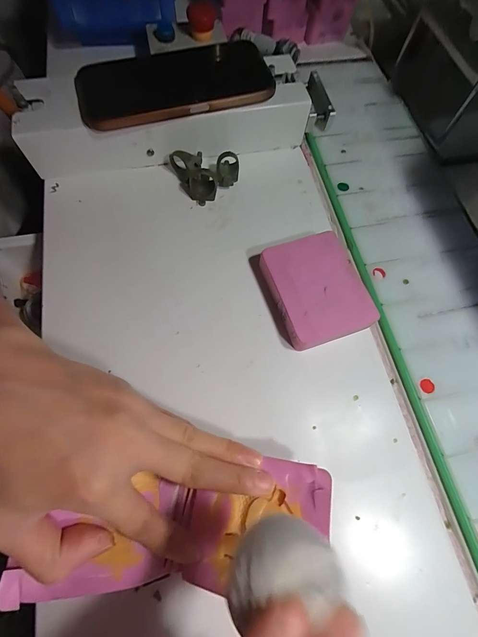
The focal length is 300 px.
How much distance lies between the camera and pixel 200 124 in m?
0.27

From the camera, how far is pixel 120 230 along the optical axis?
1.015ft

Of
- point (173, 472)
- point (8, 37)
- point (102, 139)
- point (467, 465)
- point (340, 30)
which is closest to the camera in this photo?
point (173, 472)

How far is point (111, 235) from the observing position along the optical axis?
31.2 centimetres

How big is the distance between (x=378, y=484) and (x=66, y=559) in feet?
0.61

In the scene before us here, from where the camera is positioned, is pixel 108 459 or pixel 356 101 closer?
pixel 108 459

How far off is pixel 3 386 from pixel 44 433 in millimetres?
29

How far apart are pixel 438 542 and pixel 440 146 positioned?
35.2cm

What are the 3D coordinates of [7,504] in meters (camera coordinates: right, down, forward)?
(-0.095, 0.077, 0.125)

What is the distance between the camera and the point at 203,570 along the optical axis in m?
0.17

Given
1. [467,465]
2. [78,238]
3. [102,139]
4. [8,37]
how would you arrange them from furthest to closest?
[8,37], [78,238], [102,139], [467,465]

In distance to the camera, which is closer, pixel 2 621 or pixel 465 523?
pixel 465 523

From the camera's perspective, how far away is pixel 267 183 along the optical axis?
0.29 m

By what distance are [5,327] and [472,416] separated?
29.8 centimetres

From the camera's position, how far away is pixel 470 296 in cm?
25.2

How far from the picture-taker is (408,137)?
0.31 metres

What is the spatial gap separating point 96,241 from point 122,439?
244 millimetres

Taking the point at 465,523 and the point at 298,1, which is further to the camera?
the point at 298,1

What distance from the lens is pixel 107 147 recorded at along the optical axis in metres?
0.27

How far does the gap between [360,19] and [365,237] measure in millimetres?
309

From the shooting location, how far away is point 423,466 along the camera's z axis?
0.704 ft

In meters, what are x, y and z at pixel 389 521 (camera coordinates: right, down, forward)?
(0.099, 0.133, 0.199)

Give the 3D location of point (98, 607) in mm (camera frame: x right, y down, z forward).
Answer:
(-82, 170, 179)
